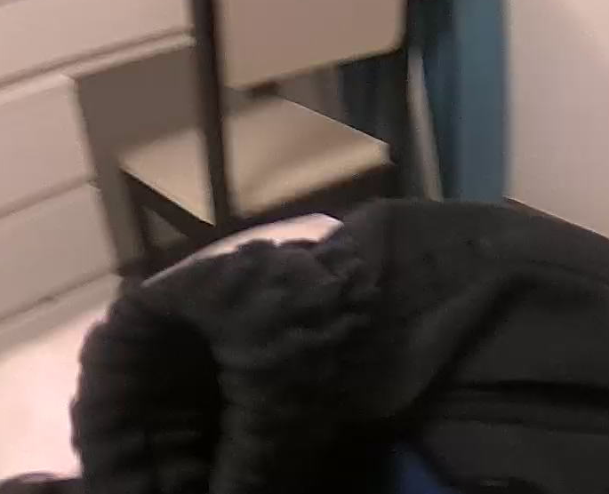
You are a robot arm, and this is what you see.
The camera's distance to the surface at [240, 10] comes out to 76.2cm.
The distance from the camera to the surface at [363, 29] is 89.0cm.
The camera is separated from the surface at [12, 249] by 93.7cm.
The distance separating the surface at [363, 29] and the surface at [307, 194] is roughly 25.8cm.
